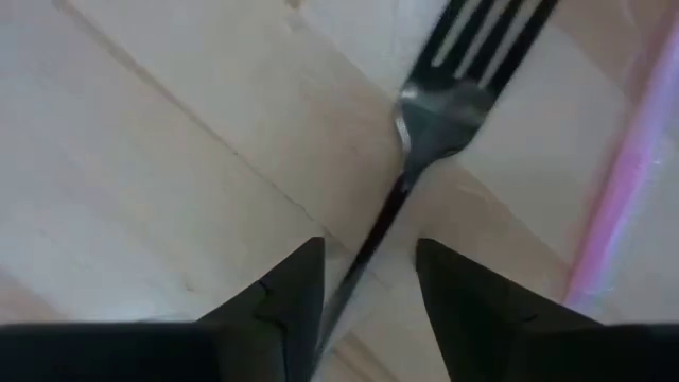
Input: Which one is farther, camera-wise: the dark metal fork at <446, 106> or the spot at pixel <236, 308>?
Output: dark metal fork at <446, 106>
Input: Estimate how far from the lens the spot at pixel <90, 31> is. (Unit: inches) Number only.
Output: 4.4
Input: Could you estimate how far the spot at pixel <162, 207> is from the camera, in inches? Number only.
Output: 4.8
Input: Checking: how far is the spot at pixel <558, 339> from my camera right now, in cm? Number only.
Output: 4.8
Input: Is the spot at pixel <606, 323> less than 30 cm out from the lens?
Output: Yep
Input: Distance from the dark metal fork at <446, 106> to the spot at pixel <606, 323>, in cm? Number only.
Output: 8.6
